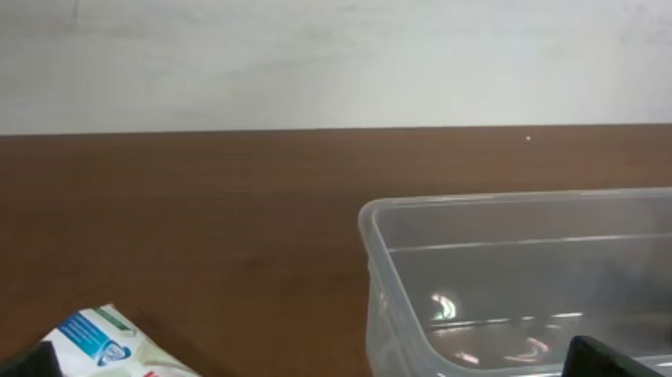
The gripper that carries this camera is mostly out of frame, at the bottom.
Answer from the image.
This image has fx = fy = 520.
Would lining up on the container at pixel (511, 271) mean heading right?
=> Yes.
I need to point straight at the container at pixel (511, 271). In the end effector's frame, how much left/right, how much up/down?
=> Right: 12.4 centimeters; down: 12.2 centimeters.
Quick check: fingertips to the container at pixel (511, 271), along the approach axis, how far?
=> 19.9 centimeters.
